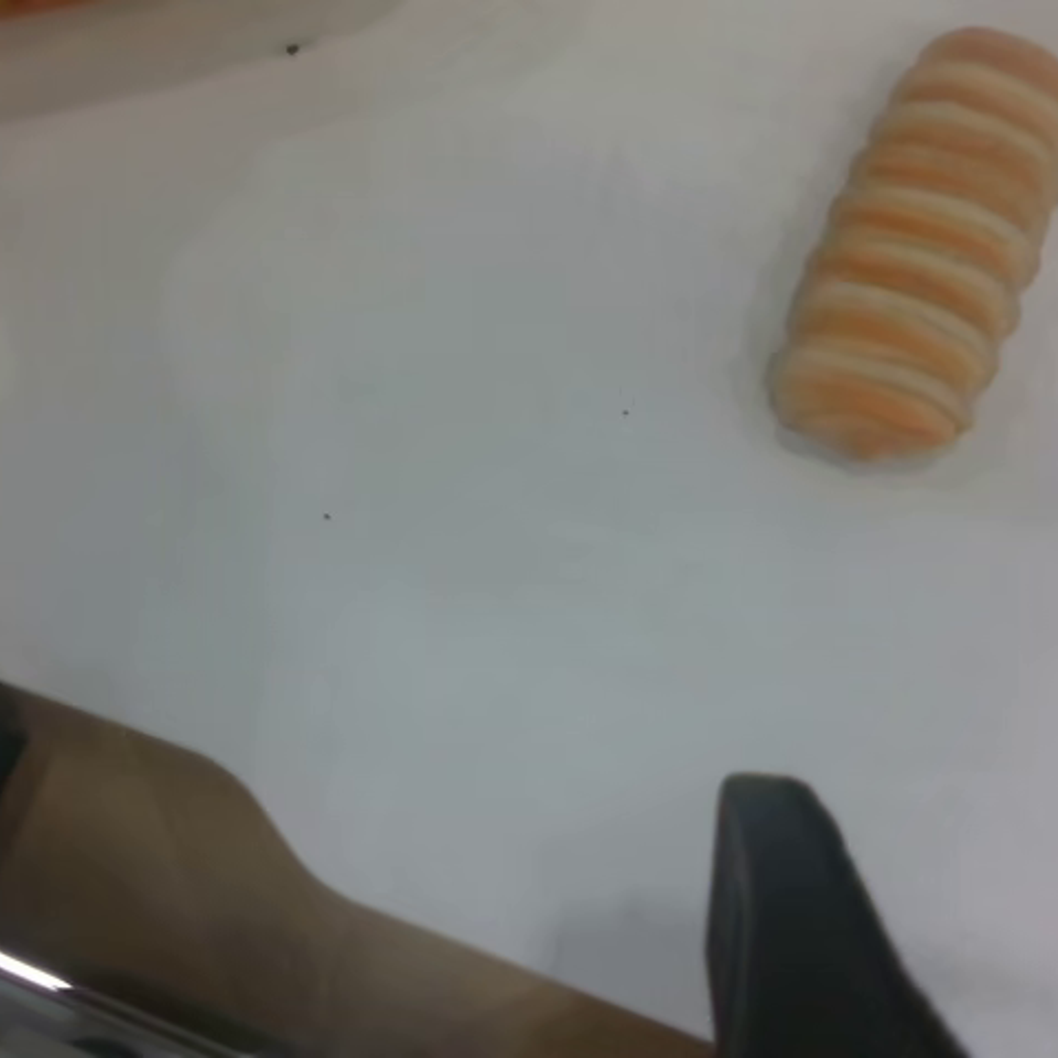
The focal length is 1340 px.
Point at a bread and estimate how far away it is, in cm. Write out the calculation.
Position in the image: (920, 245)
Edge pixels: (832, 206), (1025, 288)
Size in the image = sqrt((1025 - 832)^2 + (288 - 206)^2) = 210 px
True size ≈ 6.2 cm
Depth = focal length * true size / size in the image = 1340 * 6.2 / 210 = 39.6 cm
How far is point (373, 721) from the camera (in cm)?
41.4
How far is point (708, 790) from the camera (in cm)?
40.3
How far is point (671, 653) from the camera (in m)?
0.413
